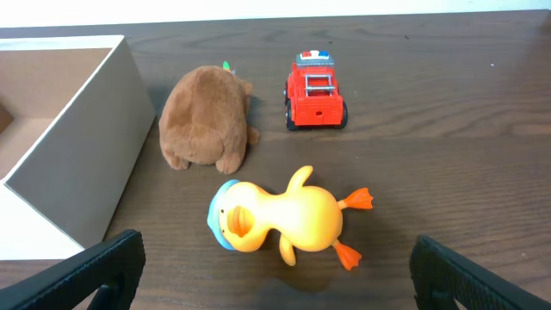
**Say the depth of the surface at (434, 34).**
18.9 in.

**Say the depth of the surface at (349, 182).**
10.7 in.

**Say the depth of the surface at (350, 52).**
17.4 in.

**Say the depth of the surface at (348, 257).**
8.3 in.

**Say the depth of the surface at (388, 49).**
17.5 in.

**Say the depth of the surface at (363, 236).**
9.2 in.

